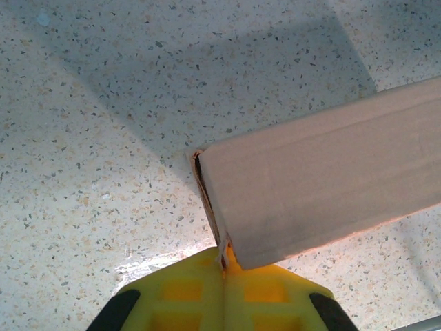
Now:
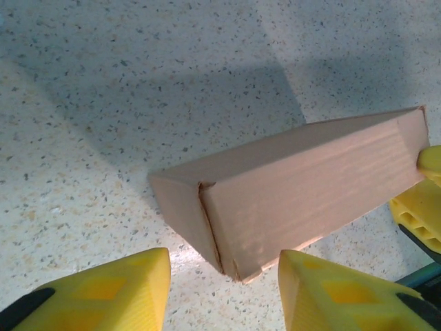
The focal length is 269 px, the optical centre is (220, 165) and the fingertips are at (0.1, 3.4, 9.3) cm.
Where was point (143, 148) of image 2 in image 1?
[184, 132]
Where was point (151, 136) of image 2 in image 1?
[191, 118]
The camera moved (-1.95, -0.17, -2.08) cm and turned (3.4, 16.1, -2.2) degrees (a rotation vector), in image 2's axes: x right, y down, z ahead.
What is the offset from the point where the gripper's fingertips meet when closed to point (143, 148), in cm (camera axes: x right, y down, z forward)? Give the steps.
Match in image 1: (184, 132)
Lens distortion: small
Corrected for the turn = (184, 132) rotated by (-3.4, -16.1, 2.2) degrees = (103, 143)
Disparity in x = 103 - 143 = -40 px
Pixels from centre = 103 - 220 = -117 px
Depth = (focal length * move right - pixels from centre * move ahead) / disparity = (269 * (-1.95) - (-117) * (-2.08)) / (-40) = (-524.55 - 243.36) / (-40) = -767.91 / (-40) = 19.2 cm
Right of the camera = (x - centre x) * depth / focal length = (143 - 220) * 19.2 / 269 = -5.5 cm
Down from the camera = (y - centre y) * depth / focal length = (148 - 165) * 19.2 / 269 = -1.2 cm
From the fingertips = (right, down, depth) - fingertips = (-5.5, -1.2, 19.2) - (0.1, 3.4, 9.3) = (-5.6, -4.6, 9.9) cm
Would closing now pinch that exact spot? no
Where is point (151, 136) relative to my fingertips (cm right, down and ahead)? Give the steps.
Match in image 1: (191, 118)
Lens distortion: small
Corrected for the turn = (191, 118) rotated by (-3.4, -16.1, 2.2) degrees = (112, 129)
Disparity in x = 112 - 151 = -39 px
Pixels from centre = 112 - 220 = -108 px
Depth = (focal length * move right - pixels from centre * move ahead) / disparity = (269 * (-1.95) - (-108) * (-2.08)) / (-39) = (-524.55 - 224.64) / (-39) = -749.19 / (-39) = 19.2 cm
Right of the camera = (x - centre x) * depth / focal length = (151 - 220) * 19.2 / 269 = -4.9 cm
Down from the camera = (y - centre y) * depth / focal length = (136 - 165) * 19.2 / 269 = -2.1 cm
From the fingertips = (right, down, depth) - fingertips = (-4.9, -2.1, 19.2) - (0.1, 3.4, 9.3) = (-5.0, -5.5, 9.9) cm
Would closing now pinch that exact spot? no
